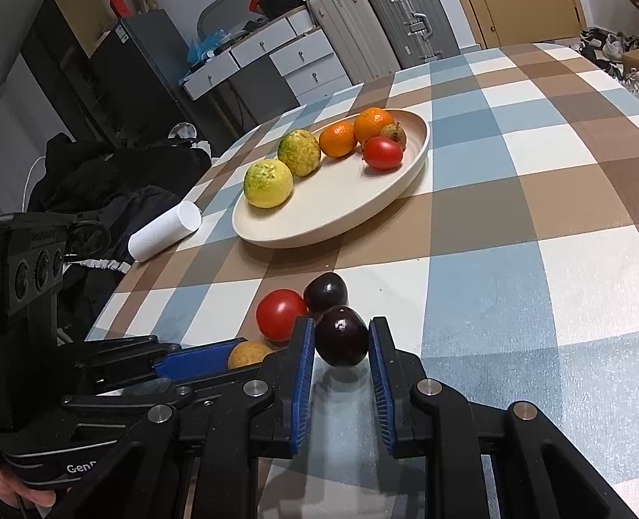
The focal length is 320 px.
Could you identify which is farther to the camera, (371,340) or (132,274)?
(132,274)

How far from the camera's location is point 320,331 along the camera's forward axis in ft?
0.425

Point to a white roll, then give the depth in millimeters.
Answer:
(165, 229), 409 millimeters

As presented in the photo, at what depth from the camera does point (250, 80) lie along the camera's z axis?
222.0 cm

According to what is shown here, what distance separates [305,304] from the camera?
0.192 meters

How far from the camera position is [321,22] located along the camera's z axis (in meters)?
1.400

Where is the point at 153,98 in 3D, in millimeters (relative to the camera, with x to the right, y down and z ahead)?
(-1270, -1192, 1933)

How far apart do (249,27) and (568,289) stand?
2323 mm

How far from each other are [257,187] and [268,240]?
84 millimetres

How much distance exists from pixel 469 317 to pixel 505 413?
88 mm

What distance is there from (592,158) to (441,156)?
13.6 cm

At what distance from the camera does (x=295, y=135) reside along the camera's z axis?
0.318m

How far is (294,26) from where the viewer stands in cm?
146.6

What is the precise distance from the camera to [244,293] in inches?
10.31

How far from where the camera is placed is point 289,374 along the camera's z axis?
8.5 centimetres

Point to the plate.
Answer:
(324, 215)

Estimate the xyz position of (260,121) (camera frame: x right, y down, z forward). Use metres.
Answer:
(-0.516, -1.168, 2.492)

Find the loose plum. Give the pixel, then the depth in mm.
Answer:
[324,292], 181 mm

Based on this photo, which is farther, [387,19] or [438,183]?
[387,19]

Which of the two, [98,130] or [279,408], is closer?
[279,408]
